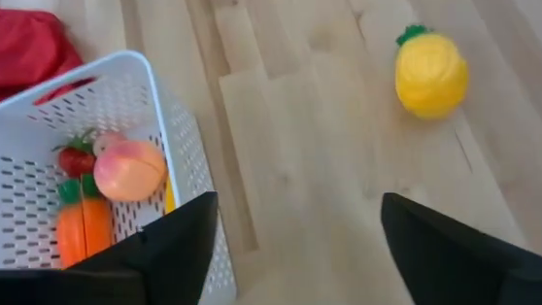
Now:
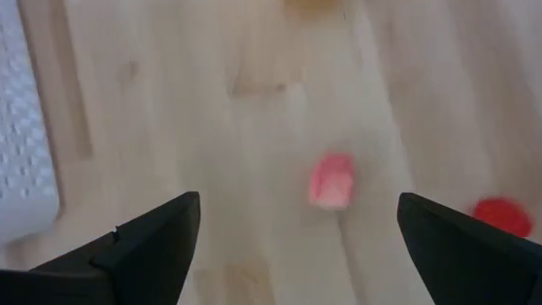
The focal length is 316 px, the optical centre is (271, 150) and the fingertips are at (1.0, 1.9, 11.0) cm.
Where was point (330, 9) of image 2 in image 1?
[438, 128]
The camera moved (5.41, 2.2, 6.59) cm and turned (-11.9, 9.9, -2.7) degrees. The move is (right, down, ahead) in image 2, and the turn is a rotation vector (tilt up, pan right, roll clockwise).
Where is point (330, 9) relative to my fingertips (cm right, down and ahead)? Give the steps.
Match in image 1: (438, 128)
Lens distortion: small
Without the rotation = (438, 128) rotated by (11.9, -9.9, 2.7) degrees = (380, 71)
Parallax in y = 71 − 9 = 62 px
Pixels from centre = 71 − 150 = -79 px
Depth = (focal length × move down − pixels from centre × move ahead) / parallax = (316 × 2.2 − (-79) × 6.59) / 62 = (695.2 − (-520.61)) / 62 = 1215.81 / 62 = 19.6 cm
Right of the camera = (x − centre x) × depth / focal length = (330 − 271) × 19.6 / 316 = 3.7 cm
Down from the camera = (y − centre y) × depth / focal length = (9 − 150) × 19.6 / 316 = -8.7 cm
From the fingertips = (right, down, depth) − fingertips = (3.7, -8.7, 19.6) − (1.0, 1.9, 11.0) = (2.7, -10.6, 8.6) cm
Would the fingertips close on that exact spot? no
